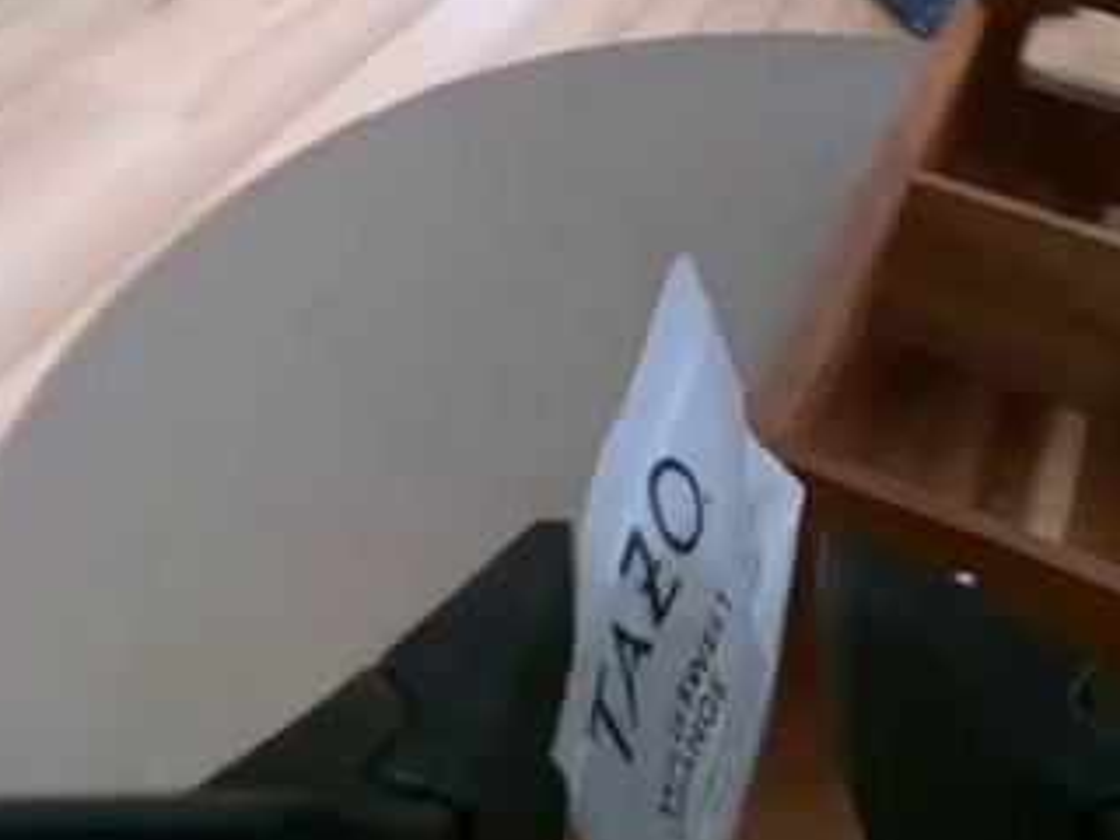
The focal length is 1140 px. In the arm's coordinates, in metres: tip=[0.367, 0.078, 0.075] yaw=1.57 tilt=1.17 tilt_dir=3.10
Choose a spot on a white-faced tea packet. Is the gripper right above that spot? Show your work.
White-faced tea packet: at (673, 607)
Where the gripper would land: (705, 586)
Offset right in the picture: about -0.004 m
Offset up in the picture: about -0.004 m
Picture right, in the arm's axes = (cos(yaw), sin(yaw)) = (cos(1.57), sin(1.57)) = (0.001, 1.000)
Picture up, in the arm's axes = (-sin(yaw), cos(yaw)) = (-1.000, 0.001)
Move = offset right * picture right + offset up * picture up = -0.004 * (0.001, 1.000) + (-0.004) * (-1.000, 0.001) = (0.004, -0.004) m
Target = tip + move = (0.367, 0.078) + (0.004, -0.004) = (0.371, 0.074) m
Distance to move = sqrt(0.004^2 + (-0.004)^2) = 0.006 m
Lined up (within 0.02 m)? 0.006 < 0.02, so yes
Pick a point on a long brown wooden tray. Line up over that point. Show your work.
Long brown wooden tray: at (1065, 362)
Where the gripper would land: (705, 586)
Offset right in the picture: about 0.084 m
Offset up in the picture: about 0.096 m
Picture right, in the arm's axes = (cos(yaw), sin(yaw)) = (cos(1.57), sin(1.57)) = (0.001, 1.000)
Picture up, in the arm's axes = (-sin(yaw), cos(yaw)) = (-1.000, 0.001)
Move = offset right * picture right + offset up * picture up = 0.084 * (0.001, 1.000) + 0.096 * (-1.000, 0.001) = (-0.096, 0.084) m
Target = tip + move = (0.367, 0.078) + (-0.096, 0.084) = (0.271, 0.162) m
Distance to move = sqrt((-0.096)^2 + 0.084^2) = 0.128 m
Lined up before moving (within 0.02 m)? 0.128 >= 0.02, so no
